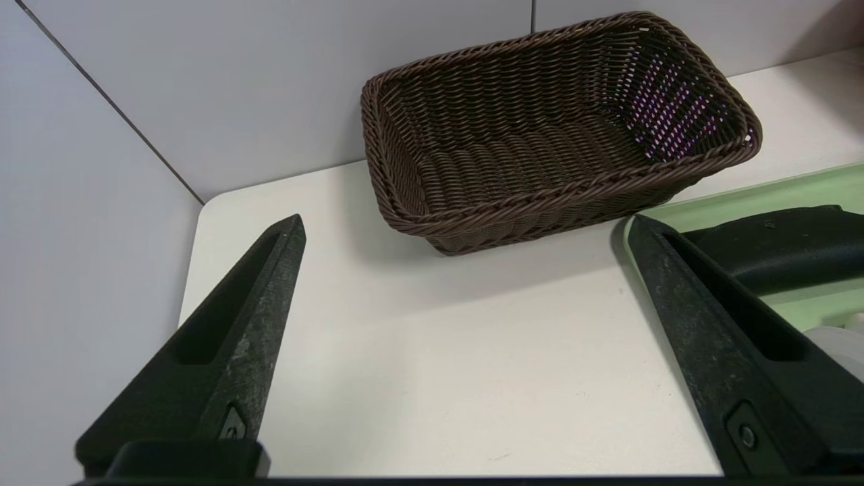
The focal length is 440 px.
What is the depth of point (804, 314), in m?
0.333
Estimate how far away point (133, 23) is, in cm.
35.7
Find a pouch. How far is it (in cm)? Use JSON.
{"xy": [775, 246], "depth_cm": 33.2}
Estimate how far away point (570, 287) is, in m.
0.381
